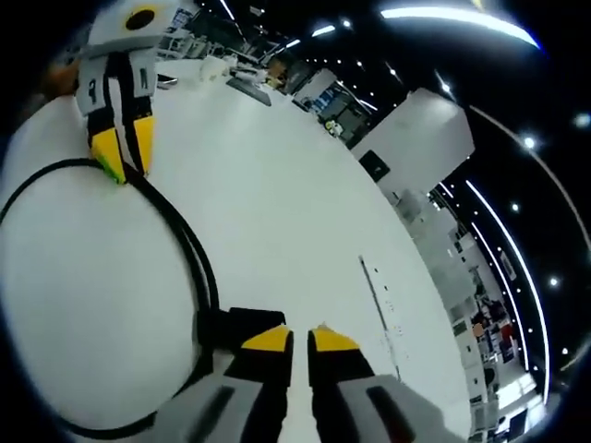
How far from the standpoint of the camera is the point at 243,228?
17.4 centimetres

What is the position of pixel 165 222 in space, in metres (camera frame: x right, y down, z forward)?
(-0.100, -0.009, 0.122)

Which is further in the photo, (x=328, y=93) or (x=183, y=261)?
(x=328, y=93)

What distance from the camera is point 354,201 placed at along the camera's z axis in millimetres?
465

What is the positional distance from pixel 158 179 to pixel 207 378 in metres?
0.162

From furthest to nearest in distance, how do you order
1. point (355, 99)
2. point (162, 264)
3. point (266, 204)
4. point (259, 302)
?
point (355, 99) → point (266, 204) → point (259, 302) → point (162, 264)

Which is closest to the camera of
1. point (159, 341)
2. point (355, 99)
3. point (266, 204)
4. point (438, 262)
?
point (159, 341)

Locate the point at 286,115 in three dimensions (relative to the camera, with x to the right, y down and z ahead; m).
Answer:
(-0.046, -0.487, 0.687)

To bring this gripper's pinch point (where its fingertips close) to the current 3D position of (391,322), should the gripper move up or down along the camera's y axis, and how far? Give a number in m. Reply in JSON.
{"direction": "down", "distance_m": 0.073}

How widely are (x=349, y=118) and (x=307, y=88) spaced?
184.9 centimetres

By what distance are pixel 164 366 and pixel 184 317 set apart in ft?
0.113

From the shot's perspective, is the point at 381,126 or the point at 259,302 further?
the point at 381,126

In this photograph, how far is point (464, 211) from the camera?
402.7 cm

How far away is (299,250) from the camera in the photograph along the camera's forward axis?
0.684ft

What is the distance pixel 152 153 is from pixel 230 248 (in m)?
0.134

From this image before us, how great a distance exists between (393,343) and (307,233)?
7.71 inches

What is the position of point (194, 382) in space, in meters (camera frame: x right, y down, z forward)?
(-0.056, 0.080, 0.071)

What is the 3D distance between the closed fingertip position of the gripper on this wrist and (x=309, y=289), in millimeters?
54

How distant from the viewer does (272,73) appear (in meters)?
3.472

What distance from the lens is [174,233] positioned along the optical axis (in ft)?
0.404

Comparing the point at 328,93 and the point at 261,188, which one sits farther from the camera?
the point at 328,93

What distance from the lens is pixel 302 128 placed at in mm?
692

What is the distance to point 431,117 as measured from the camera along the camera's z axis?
198.4 cm

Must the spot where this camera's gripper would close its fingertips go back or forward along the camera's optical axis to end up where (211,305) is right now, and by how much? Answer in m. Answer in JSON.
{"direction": "back", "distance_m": 0.018}

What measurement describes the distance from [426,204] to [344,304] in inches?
92.54

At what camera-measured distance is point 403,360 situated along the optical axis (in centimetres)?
20.3

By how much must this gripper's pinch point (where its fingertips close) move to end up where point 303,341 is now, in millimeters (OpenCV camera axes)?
(-7, 30, 12)
